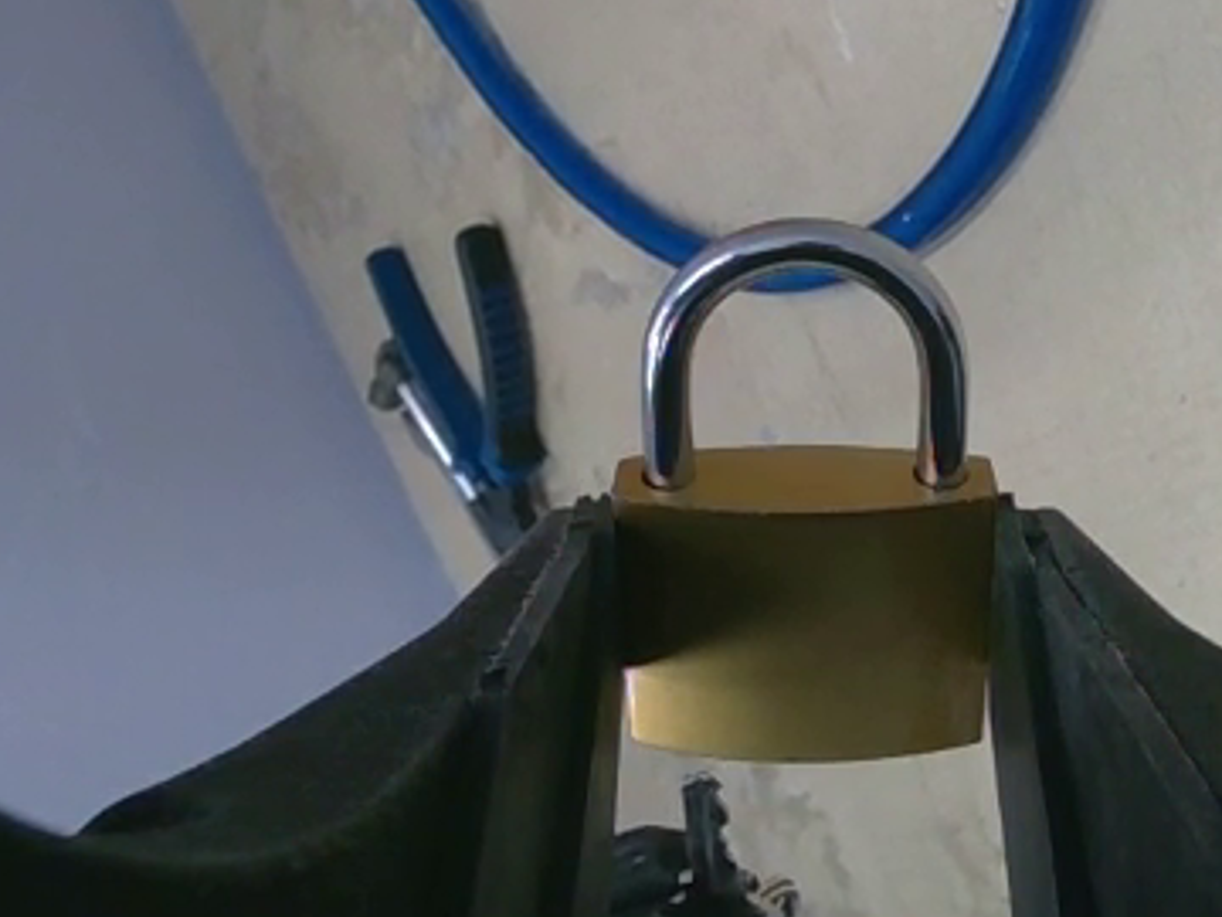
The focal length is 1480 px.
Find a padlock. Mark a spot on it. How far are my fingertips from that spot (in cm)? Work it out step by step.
Where the fingertips would meet: at (814, 542), depth ≈ 14.8 cm
Padlock: at (802, 551), depth ≈ 13.9 cm
Forward = object depth − fingertip depth = 13.9 − 14.8 = -0.9 cm
Right of the fingertips ≈ -0.1 cm
Down from the fingertips ≈ -0.1 cm
Total distance = √(forward² + right² + down²) = √((-0.9)² + (-0.1)² + (-0.1)²) = 0.9 cm
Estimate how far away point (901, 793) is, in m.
0.480
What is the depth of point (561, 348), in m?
0.559
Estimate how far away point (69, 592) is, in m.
0.686
